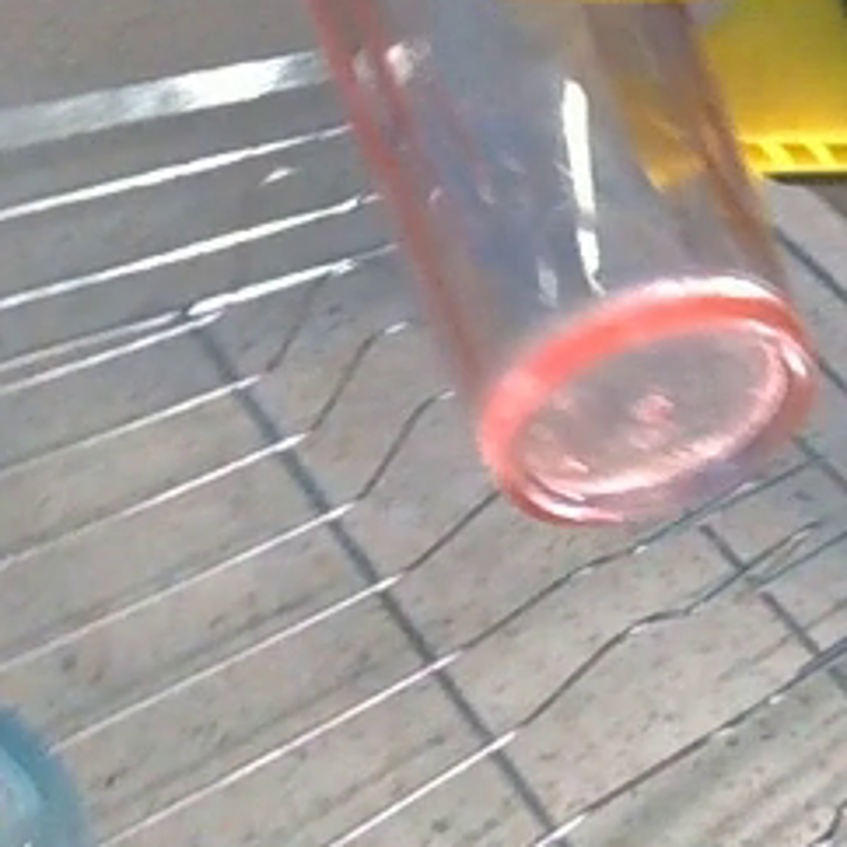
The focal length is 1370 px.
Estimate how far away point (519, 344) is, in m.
0.229
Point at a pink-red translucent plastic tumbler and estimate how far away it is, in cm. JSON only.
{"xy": [547, 152], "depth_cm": 24.4}
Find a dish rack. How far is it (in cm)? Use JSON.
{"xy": [477, 792], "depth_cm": 39.6}
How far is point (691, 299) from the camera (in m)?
0.228
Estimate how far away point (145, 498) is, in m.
0.441
